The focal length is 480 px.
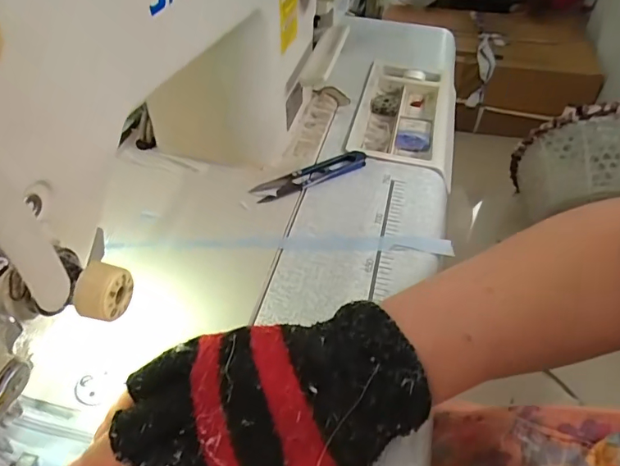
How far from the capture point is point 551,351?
277mm

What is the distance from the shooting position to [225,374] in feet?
0.711

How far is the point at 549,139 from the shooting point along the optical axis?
1217 mm

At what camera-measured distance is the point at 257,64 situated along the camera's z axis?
0.365 m

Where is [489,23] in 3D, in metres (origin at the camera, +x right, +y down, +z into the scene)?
(0.635, -0.742, 1.711)

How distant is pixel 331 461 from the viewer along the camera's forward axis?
20.7cm

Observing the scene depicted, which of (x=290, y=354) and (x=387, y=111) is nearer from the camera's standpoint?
(x=290, y=354)

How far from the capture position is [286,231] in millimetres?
363

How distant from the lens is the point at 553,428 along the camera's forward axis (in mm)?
419

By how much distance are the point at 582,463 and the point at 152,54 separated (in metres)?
0.471

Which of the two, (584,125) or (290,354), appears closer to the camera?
(290,354)

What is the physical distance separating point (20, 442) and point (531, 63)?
1631 millimetres

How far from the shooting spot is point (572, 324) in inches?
10.76

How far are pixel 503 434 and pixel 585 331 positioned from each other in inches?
7.00

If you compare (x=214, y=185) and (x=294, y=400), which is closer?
(x=294, y=400)

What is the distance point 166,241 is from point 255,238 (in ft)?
0.211

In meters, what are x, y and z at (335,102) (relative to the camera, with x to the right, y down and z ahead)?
(0.027, -0.134, 0.498)

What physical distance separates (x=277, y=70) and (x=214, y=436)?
0.281 meters

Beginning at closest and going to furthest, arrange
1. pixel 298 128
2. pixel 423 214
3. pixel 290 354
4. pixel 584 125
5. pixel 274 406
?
pixel 274 406 < pixel 290 354 < pixel 423 214 < pixel 298 128 < pixel 584 125

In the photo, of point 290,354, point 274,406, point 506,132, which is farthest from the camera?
point 506,132

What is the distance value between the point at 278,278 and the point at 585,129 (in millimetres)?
1108

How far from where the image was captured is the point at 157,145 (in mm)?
428

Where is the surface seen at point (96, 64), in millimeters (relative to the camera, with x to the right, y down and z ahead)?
(-174, -137, 393)
